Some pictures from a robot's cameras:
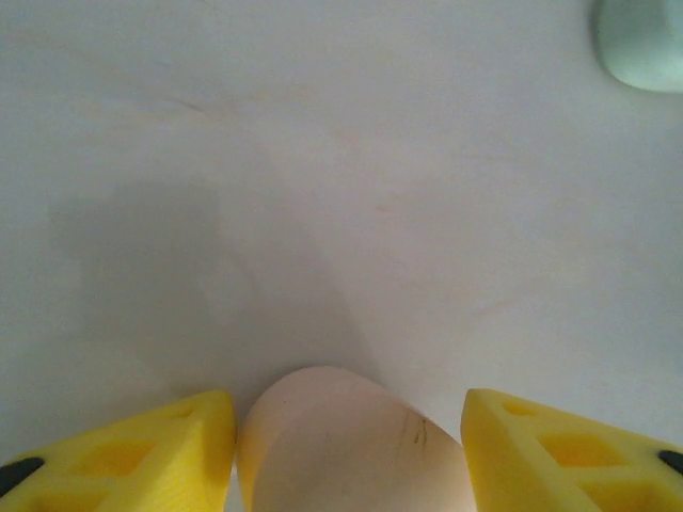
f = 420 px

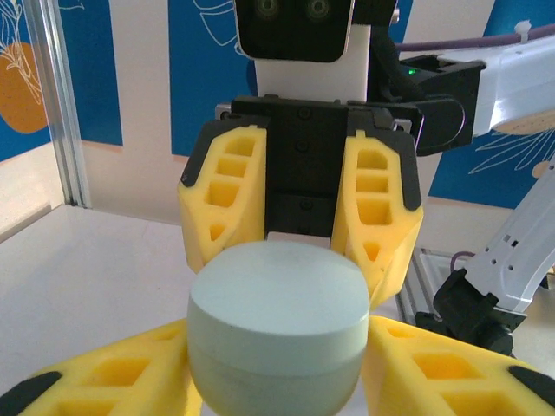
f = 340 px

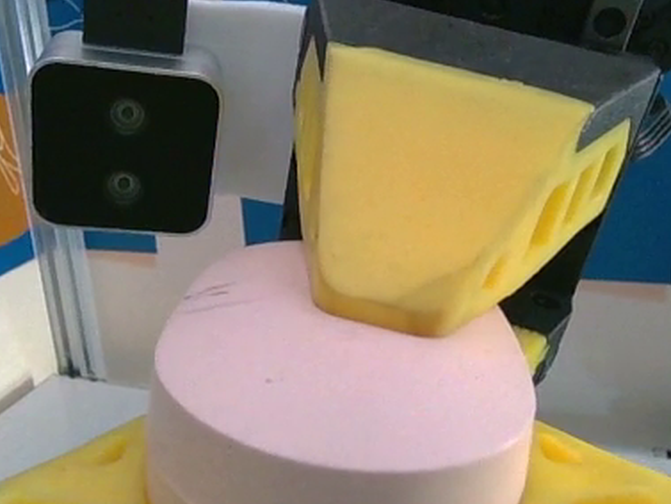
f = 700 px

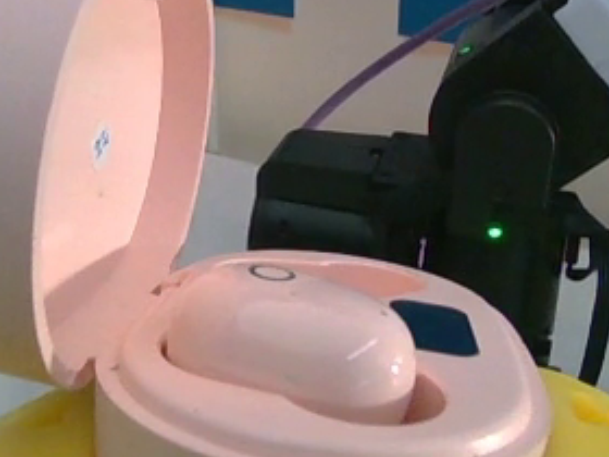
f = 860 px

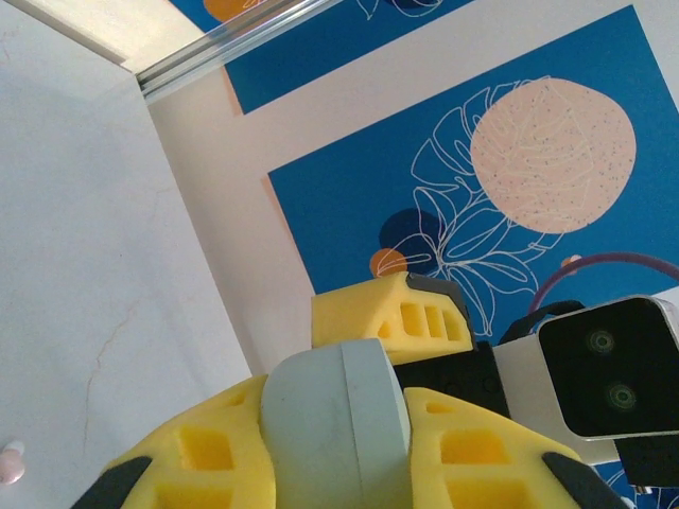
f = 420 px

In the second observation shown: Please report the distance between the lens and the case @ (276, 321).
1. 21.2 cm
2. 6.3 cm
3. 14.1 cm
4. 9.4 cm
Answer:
2.
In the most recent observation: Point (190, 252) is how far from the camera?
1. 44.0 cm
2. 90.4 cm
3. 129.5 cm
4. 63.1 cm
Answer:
4.
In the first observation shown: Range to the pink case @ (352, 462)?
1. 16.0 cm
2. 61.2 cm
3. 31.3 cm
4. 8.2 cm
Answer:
4.
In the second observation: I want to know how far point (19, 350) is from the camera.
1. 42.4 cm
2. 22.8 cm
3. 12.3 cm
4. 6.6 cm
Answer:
1.
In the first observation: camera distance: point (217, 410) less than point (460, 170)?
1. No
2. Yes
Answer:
2.
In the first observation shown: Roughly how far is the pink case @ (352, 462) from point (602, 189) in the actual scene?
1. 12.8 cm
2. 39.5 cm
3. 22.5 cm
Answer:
1.
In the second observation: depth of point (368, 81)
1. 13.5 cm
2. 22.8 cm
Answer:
2.
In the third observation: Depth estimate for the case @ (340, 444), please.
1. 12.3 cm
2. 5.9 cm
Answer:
2.
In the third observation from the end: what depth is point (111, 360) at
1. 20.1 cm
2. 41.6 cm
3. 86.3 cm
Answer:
3.
